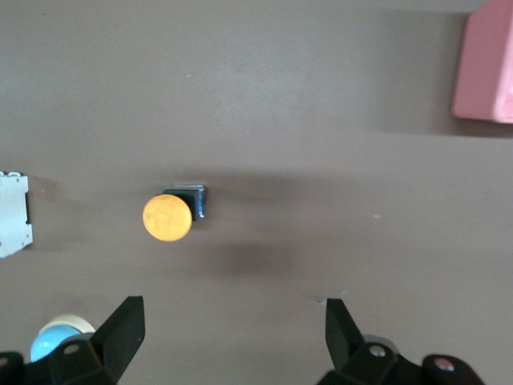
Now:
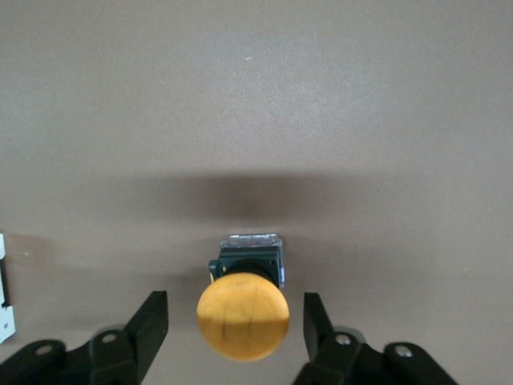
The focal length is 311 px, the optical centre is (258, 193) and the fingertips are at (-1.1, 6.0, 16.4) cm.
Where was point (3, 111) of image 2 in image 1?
[30, 96]
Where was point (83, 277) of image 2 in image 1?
[80, 207]
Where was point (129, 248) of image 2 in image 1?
[110, 190]
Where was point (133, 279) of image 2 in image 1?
[112, 210]
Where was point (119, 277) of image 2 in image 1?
[104, 208]
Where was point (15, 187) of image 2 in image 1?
[36, 146]
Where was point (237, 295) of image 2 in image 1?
[163, 204]
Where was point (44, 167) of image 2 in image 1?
[56, 134]
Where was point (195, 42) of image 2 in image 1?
[157, 64]
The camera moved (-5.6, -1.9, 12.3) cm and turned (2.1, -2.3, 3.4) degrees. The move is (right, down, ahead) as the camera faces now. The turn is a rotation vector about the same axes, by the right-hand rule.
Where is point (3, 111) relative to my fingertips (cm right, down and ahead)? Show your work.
In image 1: (30, 96)
Lens distortion: small
Corrected for the turn = (30, 96) rotated by (-2.1, 2.3, -3.4) degrees = (46, 124)
Shift in x = 46 - 3 = 43 px
Pixels from centre = 46 - 258 = -212 px
Depth = (focal length * move right - pixels from centre * move ahead) / shift = (311 * (-5.6) - (-212) * 12.3) / 43 = (-1741.6 - (-2607.6)) / 43 = 866 / 43 = 20.1 cm
Right of the camera ≈ -16.7 cm
Down from the camera ≈ -5.4 cm
Offset = (right, down, depth) - fingertips = (-16.7, -5.4, 20.1) - (-1.1, 6.0, 16.4) = (-15.6, -11.4, 3.7) cm
Between the fingers? no
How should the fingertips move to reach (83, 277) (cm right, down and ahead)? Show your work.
In image 1: (80, 207)
Lens distortion: small
Corrected for the turn = (80, 207) rotated by (-2.1, 2.3, -3.4) degrees = (97, 228)
Shift in y = 228 - 277 = -49 px
Pixels from centre = 228 - 193 = 35 px
Depth = (focal length * move down - pixels from centre * move ahead) / shift = (311 * (-1.9) - 35 * 12.3) / (-49) = (-590.9 - 430.5) / (-49) = -1021.4 / (-49) = 20.8 cm
Right of the camera = (x - centre x) * depth / focal length = (83 - 258) * 20.8 / 311 = -11.7 cm
Down from the camera = (y - centre y) * depth / focal length = (277 - 193) * 20.8 / 311 = 5.6 cm
Offset = (right, down, depth) - fingertips = (-11.7, 5.6, 20.8) - (-1.1, 6.0, 16.4) = (-10.6, -0.4, 4.4) cm
Between the fingers? no
